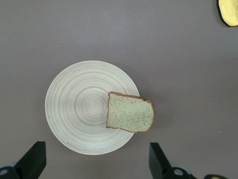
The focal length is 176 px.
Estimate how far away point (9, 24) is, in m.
0.540
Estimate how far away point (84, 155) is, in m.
0.596
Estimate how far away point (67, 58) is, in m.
0.555
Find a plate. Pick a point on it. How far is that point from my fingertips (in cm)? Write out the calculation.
Where the fingertips would meet: pixel (98, 145), depth ~ 16.4 cm
Plate: pixel (76, 109), depth ~ 56.8 cm
Ahead = object depth - fingertip depth = 56.8 - 16.4 = 40.4 cm
Right of the fingertips ~ -9.6 cm
Down from the fingertips ~ 3.5 cm
Total distance = sqrt(ahead**2 + right**2 + down**2) = sqrt(40.4**2 + (-9.6)**2 + 3.5**2) = 41.7 cm
